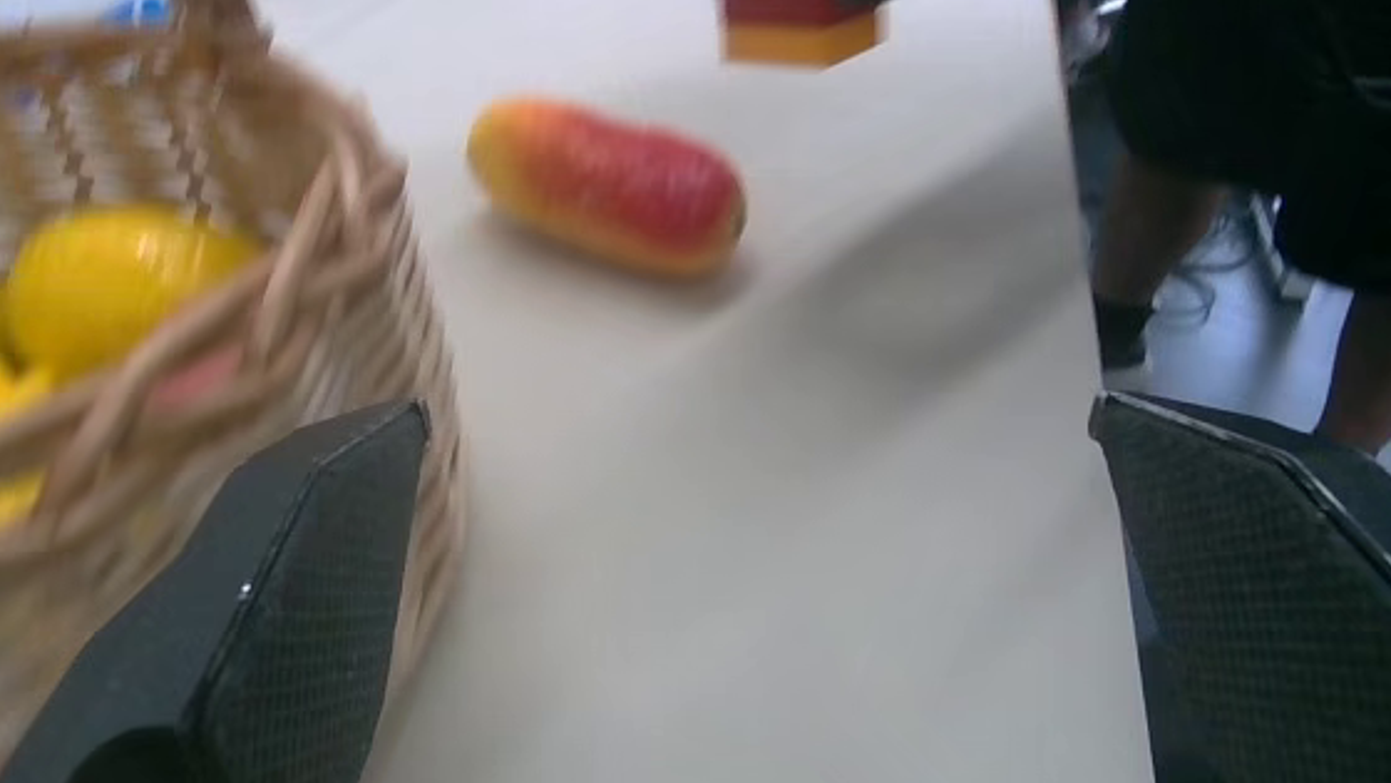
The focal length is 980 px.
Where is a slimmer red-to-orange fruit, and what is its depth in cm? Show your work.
Position in the image: (607, 187)
Endpoints: (581, 256), (626, 121)
Size in the image = √((626 - 581)² + (256 - 121)²) = 142 px
True size ≈ 4.8 cm
Distance = focal length · true size / size in the image = 980 · 4.8 / 142 = 33.1 cm
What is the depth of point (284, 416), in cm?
13.3
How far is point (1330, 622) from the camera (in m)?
0.067
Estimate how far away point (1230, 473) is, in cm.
7.9
